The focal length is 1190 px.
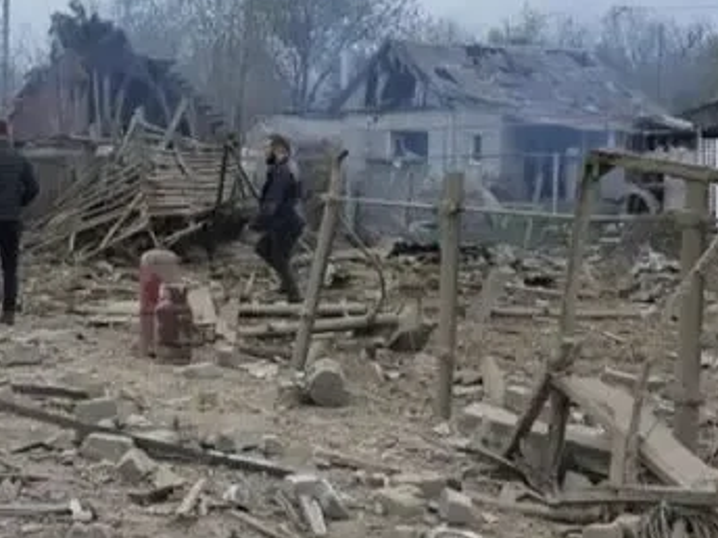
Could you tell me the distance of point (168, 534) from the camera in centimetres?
524

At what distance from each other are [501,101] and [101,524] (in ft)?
98.4

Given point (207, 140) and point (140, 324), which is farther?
point (207, 140)

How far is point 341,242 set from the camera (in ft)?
61.2

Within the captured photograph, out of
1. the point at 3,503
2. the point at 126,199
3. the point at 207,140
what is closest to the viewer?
the point at 3,503

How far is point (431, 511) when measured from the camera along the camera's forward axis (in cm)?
580

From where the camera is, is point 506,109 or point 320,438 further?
point 506,109

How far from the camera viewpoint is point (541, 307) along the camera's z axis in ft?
45.5

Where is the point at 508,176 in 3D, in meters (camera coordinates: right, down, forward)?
(3.83, -2.44, 31.99)

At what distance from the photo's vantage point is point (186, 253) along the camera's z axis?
17.7 meters

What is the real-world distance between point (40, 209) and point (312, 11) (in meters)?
22.3

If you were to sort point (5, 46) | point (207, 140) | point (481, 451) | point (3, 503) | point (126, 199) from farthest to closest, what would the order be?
1. point (5, 46)
2. point (207, 140)
3. point (126, 199)
4. point (481, 451)
5. point (3, 503)

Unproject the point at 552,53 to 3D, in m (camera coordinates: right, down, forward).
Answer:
(5.94, -6.77, 38.42)

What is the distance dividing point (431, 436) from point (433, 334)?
3771mm

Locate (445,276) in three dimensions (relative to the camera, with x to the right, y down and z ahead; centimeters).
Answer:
(55, 5, 794)

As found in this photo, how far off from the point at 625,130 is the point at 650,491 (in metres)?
29.3

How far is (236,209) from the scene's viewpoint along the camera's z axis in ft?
59.8

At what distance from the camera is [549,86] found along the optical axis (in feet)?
118

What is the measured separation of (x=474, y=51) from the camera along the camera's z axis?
36238mm

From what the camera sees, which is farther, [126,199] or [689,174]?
[126,199]

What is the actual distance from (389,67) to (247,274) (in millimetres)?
20500

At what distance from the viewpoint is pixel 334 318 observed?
11.0 m

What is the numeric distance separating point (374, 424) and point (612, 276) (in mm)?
10160
